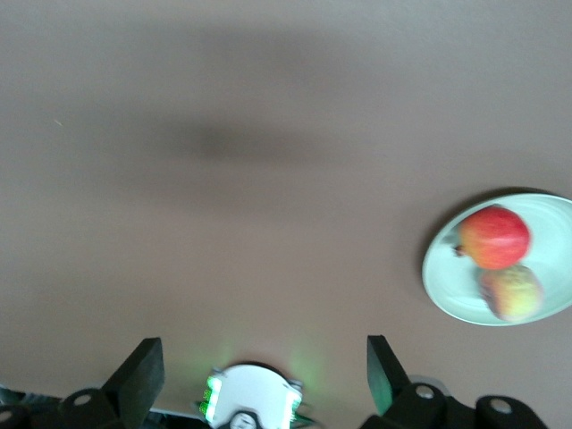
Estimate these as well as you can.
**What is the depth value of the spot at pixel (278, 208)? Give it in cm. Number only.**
49.4

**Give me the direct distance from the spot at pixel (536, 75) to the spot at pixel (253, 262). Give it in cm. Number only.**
43.2

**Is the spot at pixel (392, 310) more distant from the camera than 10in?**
Yep.

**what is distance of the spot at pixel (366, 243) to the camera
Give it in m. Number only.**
0.505

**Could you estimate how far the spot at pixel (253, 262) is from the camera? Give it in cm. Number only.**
54.9

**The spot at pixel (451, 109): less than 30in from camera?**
Yep.

